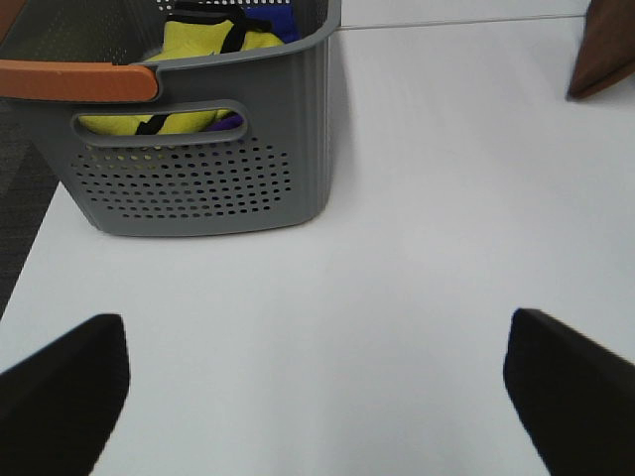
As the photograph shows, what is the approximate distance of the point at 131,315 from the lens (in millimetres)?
393

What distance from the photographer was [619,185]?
455 millimetres

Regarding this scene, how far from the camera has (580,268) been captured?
401 mm

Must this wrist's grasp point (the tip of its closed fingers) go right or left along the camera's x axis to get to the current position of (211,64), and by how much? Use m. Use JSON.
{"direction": "left", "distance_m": 0.061}

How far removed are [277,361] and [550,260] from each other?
0.237 m

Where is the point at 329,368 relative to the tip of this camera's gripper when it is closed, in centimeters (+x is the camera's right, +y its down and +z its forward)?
(1.0, 7.9, 23.8)

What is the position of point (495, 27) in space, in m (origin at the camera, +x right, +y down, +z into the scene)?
(0.228, -0.240, 0.626)

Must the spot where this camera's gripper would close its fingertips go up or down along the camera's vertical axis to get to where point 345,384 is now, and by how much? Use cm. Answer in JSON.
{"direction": "down", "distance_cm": 8.8}

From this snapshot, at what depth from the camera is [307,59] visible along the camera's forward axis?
0.986 ft

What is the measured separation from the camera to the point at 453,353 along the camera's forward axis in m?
0.360

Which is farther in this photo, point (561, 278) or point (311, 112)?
point (561, 278)

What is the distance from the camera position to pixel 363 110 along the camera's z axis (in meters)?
0.538

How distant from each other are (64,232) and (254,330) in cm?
21.0

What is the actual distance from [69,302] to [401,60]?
44.2cm

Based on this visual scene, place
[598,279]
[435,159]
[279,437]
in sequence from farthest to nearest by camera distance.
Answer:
[435,159], [598,279], [279,437]

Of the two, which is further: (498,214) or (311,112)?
(498,214)

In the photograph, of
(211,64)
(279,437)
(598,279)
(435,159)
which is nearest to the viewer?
(211,64)

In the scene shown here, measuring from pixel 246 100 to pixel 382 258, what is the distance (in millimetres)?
180

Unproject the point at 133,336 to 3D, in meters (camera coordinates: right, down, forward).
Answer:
(-0.138, 0.091, 0.374)

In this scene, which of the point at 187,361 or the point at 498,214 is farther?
the point at 498,214

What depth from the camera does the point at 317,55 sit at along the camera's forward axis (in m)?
0.308

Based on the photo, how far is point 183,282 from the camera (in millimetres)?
410

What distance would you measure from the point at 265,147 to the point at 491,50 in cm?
37.9

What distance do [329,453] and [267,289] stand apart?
0.438 feet

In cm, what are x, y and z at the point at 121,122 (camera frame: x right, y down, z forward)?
(-14.0, -6.8, 35.5)

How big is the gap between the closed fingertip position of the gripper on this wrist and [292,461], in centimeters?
23.7

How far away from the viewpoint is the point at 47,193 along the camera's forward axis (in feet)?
4.951
